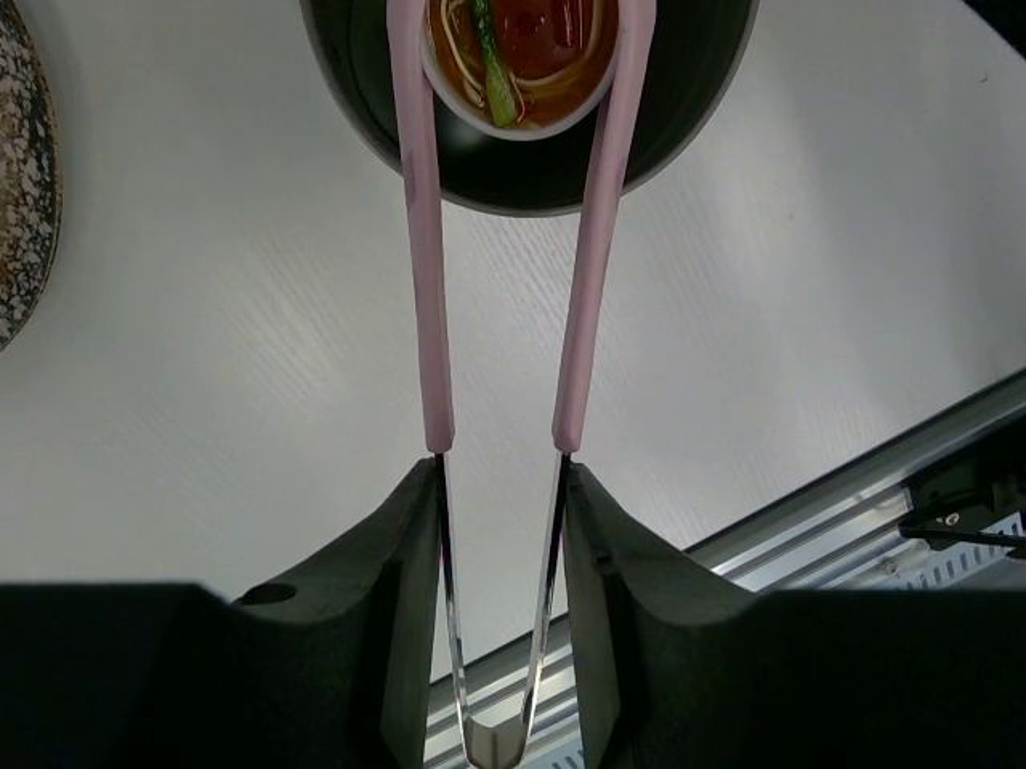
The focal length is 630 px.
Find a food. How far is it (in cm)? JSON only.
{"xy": [525, 60], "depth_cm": 11.2}
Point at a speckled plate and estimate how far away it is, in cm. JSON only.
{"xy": [29, 175], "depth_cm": 25.2}
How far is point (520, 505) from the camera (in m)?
0.374
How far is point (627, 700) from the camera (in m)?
0.061
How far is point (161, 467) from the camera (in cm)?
32.6
